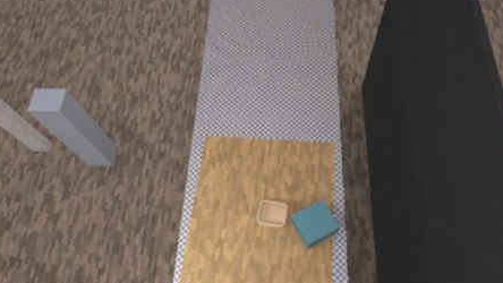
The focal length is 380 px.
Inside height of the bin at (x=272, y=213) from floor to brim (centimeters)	2.3 cm
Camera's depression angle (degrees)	60°
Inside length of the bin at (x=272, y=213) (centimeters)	7.7 cm
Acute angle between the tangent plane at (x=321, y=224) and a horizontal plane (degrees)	0°
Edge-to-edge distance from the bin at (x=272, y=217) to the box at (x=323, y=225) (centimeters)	1.8 cm
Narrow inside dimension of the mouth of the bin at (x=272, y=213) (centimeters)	6.8 cm
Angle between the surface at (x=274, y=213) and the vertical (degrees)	90°
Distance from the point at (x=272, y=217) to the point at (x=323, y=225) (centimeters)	16.8 cm
